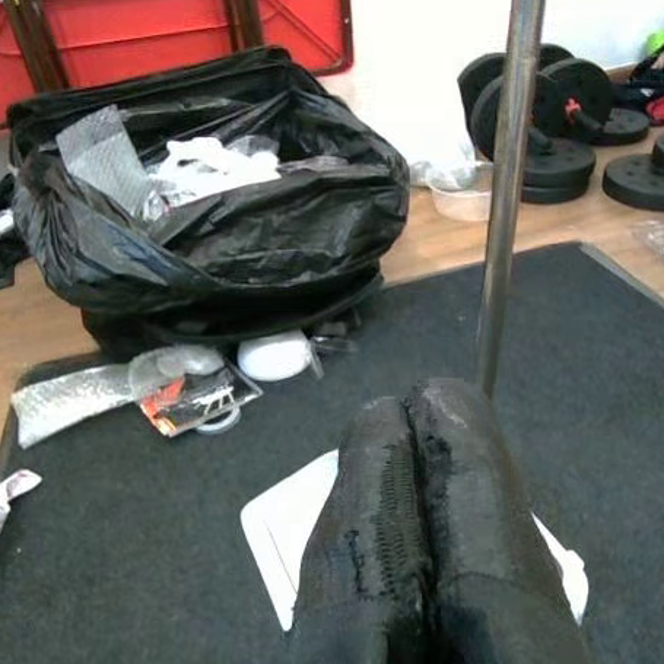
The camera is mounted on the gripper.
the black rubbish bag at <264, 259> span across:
0.486 metres
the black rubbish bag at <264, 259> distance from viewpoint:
0.771 metres
